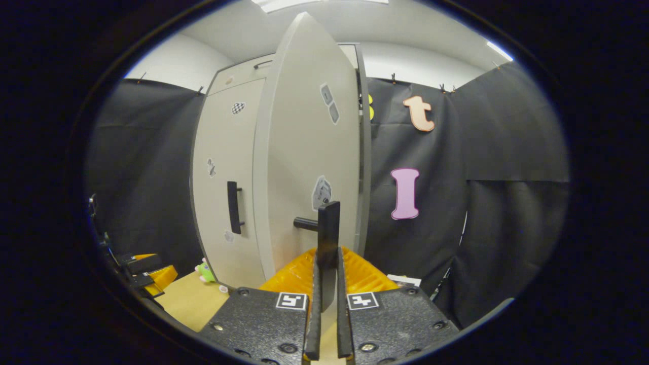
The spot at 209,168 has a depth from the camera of 38.2 centimeters.
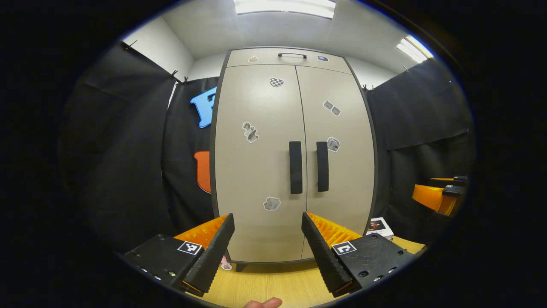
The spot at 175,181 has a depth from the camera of 65.5 centimeters.
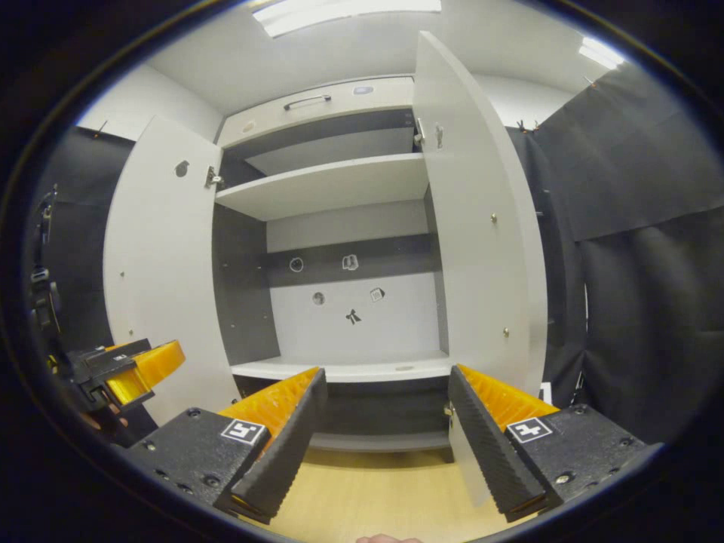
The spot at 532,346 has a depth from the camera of 12.3 centimeters.
